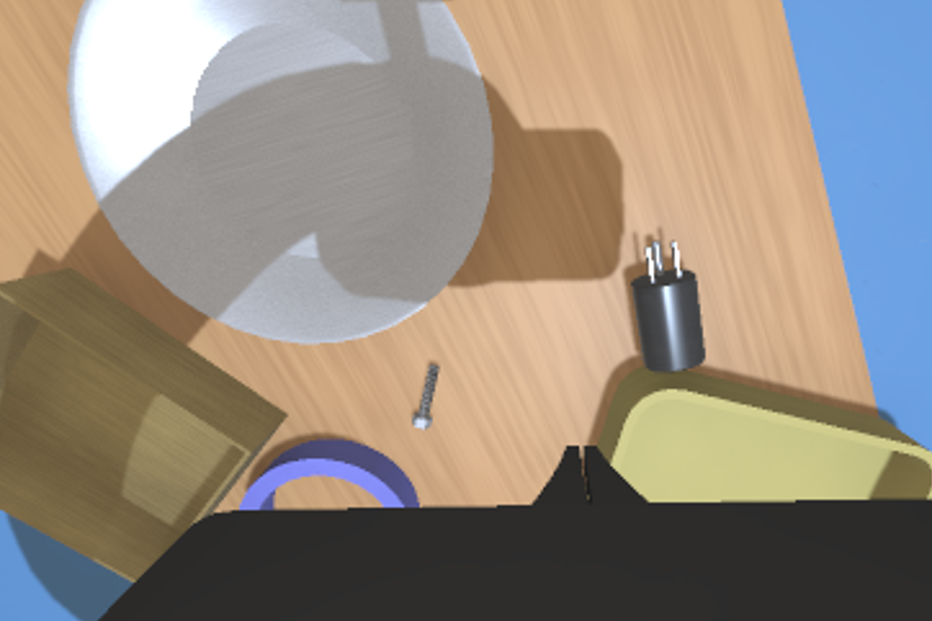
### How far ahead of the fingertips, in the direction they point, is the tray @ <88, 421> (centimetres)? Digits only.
14.9

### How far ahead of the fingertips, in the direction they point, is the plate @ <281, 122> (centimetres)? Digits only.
15.0

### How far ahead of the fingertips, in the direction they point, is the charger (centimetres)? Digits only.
12.6

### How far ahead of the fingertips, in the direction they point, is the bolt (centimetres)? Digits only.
14.9

